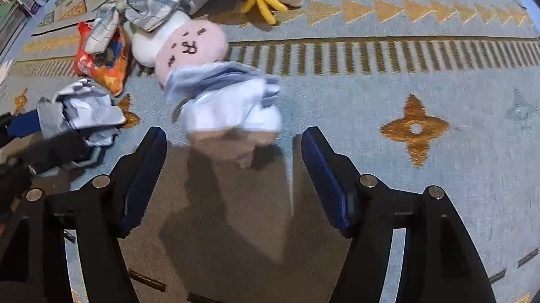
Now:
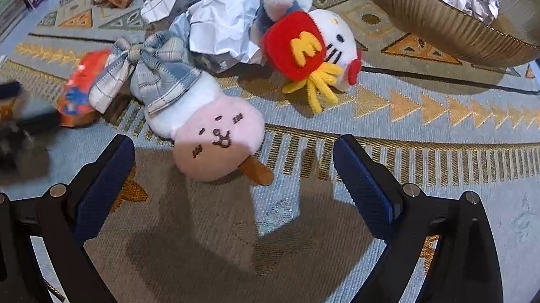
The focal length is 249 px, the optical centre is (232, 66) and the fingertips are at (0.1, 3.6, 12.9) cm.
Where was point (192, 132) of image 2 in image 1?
[166, 49]
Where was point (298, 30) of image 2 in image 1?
out of view
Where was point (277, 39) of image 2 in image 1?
out of view
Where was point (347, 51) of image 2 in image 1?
out of view
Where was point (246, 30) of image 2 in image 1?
out of view
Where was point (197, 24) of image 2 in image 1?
out of view
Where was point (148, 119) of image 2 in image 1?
[134, 51]
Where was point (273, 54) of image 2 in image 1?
out of view
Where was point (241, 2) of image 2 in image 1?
out of view
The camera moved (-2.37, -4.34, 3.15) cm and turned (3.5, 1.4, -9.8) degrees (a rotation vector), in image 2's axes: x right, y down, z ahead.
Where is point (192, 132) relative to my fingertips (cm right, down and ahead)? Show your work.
In image 1: (166, 49)
Lens distortion: small
Without the rotation = (166, 49) rotated by (-3.5, -1.4, 9.8) degrees = (162, 53)
Shift in y = 53 - 132 = -79 px
Pixels from centre = 53 - 66 = -13 px
Depth = (focal length * move down - pixels from centre * move ahead) / shift = (249 * (-4.34) - (-13) * 3.15) / (-79) = (-1080.66 - (-40.95)) / (-79) = -1039.71 / (-79) = 13.2 cm
Right of the camera = (x - centre x) * depth / focal length = (192 - 232) * 13.2 / 249 = -2.1 cm
Down from the camera = (y - centre y) * depth / focal length = (132 - 66) * 13.2 / 249 = 3.5 cm
Offset = (right, down, depth) - fingertips = (-2.1, 3.5, 13.2) - (0.1, 3.6, 12.9) = (-2.2, -0.1, 0.3) cm
Would closing now pinch that exact spot? maybe
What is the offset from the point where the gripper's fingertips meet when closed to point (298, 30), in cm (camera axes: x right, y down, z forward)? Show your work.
In image 1: out of view, so can't triangulate
Estimated depth ~ 13.4 cm
Right of the camera ~ 3.7 cm
Down from the camera ~ -2.0 cm
Offset = (right, down, depth) - fingertips = (3.7, -2.0, 13.4) - (0.1, 3.6, 12.9) = (3.6, -5.6, 0.5) cm
Would closing now pinch that exact spot? no
